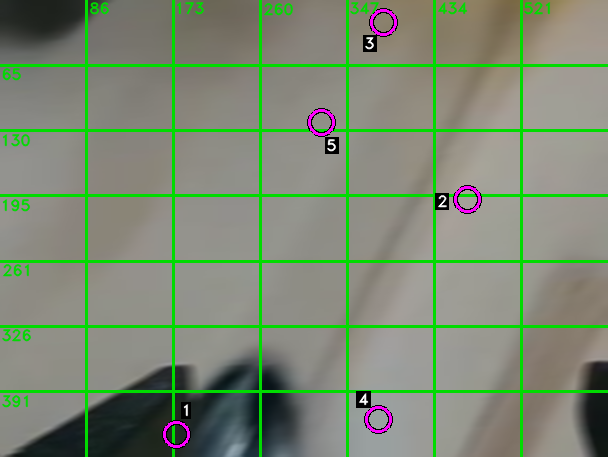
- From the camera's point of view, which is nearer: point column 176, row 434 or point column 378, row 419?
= point column 176, row 434
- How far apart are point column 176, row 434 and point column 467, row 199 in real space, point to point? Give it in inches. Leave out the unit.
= 7.3
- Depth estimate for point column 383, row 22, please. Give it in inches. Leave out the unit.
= 11.0
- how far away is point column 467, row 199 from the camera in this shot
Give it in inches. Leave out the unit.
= 10.2
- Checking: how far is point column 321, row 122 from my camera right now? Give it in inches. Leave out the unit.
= 10.2
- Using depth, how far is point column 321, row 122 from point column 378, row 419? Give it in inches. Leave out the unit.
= 4.3
